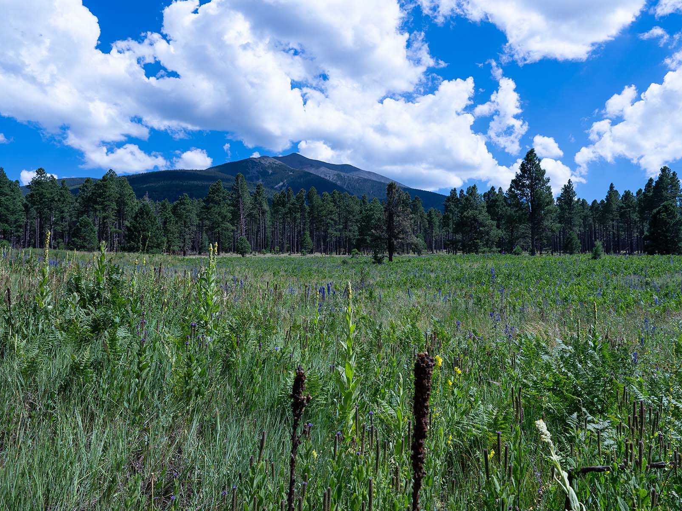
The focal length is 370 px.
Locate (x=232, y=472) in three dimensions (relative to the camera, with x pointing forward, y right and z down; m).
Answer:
(2.07, -0.59, 1.18)

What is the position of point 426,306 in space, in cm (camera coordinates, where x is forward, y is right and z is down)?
(842, 194, 117)

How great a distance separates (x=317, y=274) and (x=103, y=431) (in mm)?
15706

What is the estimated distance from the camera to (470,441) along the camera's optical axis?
2559 mm

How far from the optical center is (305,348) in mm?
4086

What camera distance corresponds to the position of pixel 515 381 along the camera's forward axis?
3.30m

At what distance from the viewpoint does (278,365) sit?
3.53m

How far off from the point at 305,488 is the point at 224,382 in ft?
5.13

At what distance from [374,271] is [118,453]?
59.7 feet

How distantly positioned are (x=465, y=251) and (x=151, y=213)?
4346 cm

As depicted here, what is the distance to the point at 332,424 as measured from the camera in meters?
2.73

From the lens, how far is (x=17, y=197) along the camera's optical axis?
214ft

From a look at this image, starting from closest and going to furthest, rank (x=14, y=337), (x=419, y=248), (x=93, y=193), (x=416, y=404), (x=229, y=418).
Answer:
(x=416, y=404) → (x=229, y=418) → (x=14, y=337) → (x=419, y=248) → (x=93, y=193)

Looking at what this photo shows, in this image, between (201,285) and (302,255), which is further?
(302,255)

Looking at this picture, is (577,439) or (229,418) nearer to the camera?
(577,439)

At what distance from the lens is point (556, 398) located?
275 cm

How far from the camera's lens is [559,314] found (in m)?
7.09

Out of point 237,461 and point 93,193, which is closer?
point 237,461

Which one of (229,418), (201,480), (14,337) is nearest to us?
(201,480)

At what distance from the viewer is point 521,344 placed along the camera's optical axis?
4275mm

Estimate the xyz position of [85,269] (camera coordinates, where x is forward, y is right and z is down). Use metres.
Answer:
(8.02, -5.33, 0.29)

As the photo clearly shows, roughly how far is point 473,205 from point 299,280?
48810 millimetres

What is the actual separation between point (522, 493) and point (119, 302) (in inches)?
153
